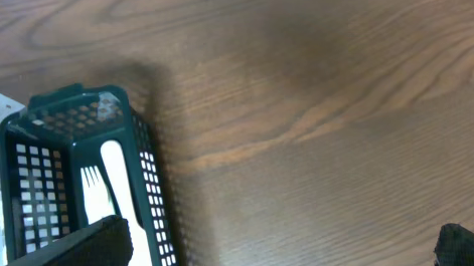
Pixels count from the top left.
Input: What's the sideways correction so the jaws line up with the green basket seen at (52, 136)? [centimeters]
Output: Should be 25.1 centimeters left.
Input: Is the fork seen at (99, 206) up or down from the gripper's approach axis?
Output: You'd move down.
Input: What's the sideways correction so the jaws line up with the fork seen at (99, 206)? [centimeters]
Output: Should be 20.4 centimeters left.
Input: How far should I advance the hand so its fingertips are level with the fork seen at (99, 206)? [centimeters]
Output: About 21.9 centimeters, forward only.
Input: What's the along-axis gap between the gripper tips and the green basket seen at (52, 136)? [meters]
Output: It's 0.244 meters.
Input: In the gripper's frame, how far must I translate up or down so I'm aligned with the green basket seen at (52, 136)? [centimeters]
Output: It's 8.6 centimeters down.
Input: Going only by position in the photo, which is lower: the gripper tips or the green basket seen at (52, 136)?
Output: In the photo, the gripper tips appear lower than the green basket seen at (52, 136).
